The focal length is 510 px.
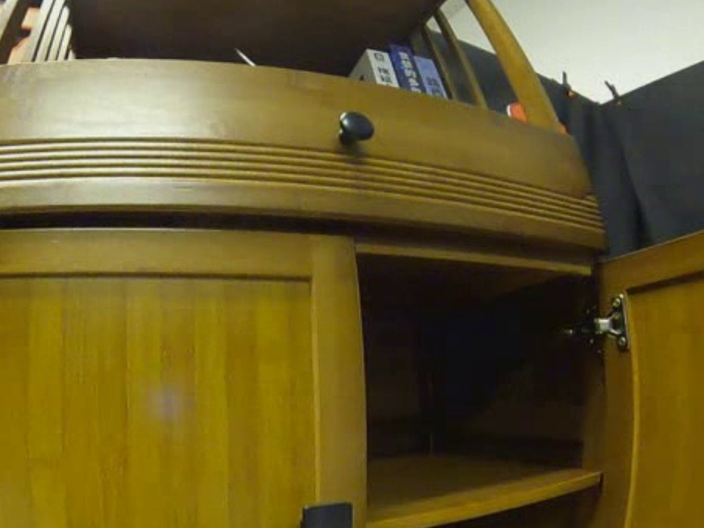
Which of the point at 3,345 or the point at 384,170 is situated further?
the point at 384,170

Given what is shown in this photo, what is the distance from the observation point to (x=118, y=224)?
12.4 centimetres

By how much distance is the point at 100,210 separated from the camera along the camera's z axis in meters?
0.117

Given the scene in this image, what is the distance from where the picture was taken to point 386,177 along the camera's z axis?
16.5 cm

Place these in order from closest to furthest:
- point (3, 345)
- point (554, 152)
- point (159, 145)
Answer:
point (3, 345) → point (159, 145) → point (554, 152)

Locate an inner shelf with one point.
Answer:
[471, 486]

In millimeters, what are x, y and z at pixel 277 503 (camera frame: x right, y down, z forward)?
(-17, 70, 113)

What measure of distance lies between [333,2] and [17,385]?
0.504 metres

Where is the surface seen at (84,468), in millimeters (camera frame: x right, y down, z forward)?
(-62, 54, 95)

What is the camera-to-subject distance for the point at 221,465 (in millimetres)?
110

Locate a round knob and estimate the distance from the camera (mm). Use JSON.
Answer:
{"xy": [355, 126], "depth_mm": 160}

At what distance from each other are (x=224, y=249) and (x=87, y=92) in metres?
0.076

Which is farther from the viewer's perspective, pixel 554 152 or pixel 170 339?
pixel 554 152

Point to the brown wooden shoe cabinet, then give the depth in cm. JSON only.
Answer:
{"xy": [254, 160], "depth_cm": 14.5}

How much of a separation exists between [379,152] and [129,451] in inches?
5.19

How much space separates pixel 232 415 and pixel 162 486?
2.7 centimetres

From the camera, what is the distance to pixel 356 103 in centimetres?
17.8

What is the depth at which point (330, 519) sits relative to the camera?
0.115m

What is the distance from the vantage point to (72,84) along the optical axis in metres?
0.135

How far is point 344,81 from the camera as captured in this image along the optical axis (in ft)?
0.602
